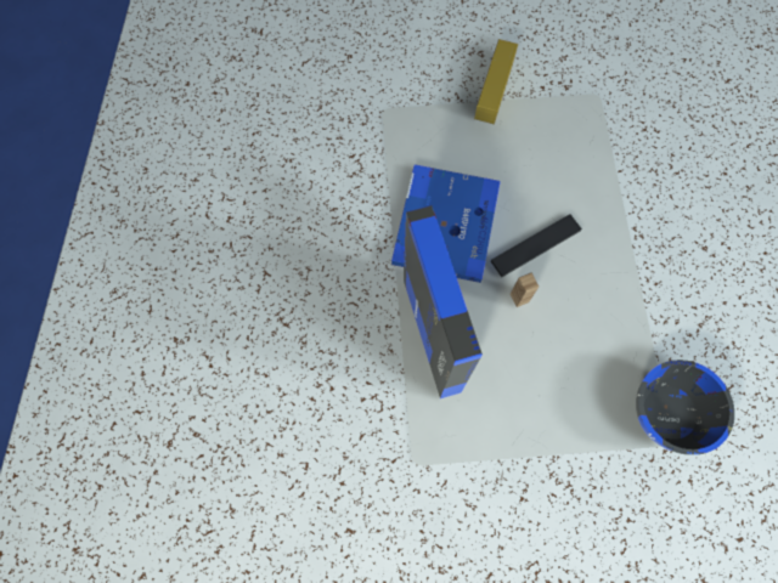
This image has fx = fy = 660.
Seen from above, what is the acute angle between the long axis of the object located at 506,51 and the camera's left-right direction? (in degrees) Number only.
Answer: 72
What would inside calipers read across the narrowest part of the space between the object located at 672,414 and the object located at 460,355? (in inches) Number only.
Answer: 6
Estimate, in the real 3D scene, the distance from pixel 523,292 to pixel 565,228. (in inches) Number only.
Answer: 4
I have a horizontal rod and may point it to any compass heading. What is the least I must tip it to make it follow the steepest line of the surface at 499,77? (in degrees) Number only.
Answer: 1
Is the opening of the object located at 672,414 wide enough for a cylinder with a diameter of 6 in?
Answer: no
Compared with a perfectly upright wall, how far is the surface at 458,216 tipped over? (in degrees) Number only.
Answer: 90
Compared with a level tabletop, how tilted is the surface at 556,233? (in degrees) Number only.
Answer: 1
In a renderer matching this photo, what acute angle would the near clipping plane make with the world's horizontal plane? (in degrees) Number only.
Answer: 19
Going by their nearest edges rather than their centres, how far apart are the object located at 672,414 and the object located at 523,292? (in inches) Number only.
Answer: 5
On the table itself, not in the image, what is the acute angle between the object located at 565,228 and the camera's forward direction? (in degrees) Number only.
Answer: 60
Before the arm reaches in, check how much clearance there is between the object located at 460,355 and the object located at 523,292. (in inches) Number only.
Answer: 3
